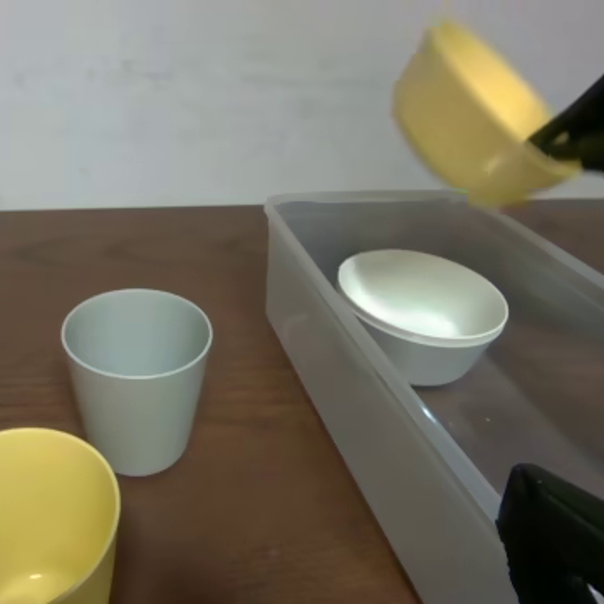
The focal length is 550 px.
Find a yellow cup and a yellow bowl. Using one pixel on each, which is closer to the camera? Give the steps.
Yellow cup: pixel (49, 497), depth: about 23.2 cm
Yellow bowl: pixel (470, 111), depth: about 26.3 cm
Depths: 23.2 < 26.3
Answer: yellow cup
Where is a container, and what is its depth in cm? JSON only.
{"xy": [586, 400], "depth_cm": 34.6}
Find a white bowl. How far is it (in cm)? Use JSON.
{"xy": [430, 307], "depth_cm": 41.9}
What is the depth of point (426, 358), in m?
0.351
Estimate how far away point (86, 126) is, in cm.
54.5
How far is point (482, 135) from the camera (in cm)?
26.5
